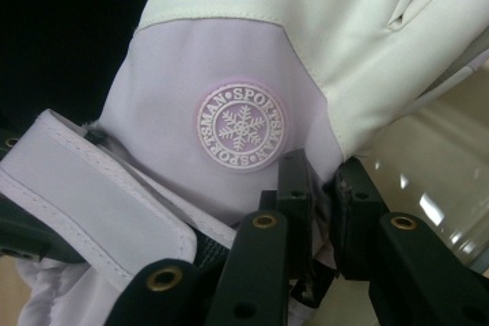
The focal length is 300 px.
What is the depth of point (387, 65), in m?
0.086
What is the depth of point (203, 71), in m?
0.090
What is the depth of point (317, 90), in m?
0.095
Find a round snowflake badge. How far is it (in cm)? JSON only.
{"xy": [242, 127], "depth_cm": 9.3}
